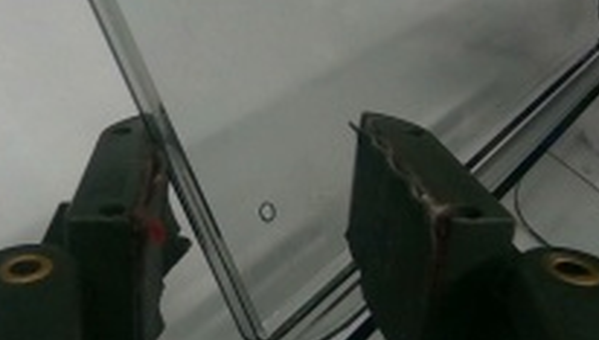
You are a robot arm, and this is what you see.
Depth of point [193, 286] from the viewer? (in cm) Depth: 14.6 cm.
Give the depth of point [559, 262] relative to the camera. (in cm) 7.4 cm or so.
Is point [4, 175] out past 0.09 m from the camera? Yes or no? yes
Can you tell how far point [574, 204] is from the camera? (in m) About 0.213 m.
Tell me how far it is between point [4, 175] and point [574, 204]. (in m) ~0.171 m
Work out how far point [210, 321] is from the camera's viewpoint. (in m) Roughly 0.142 m.
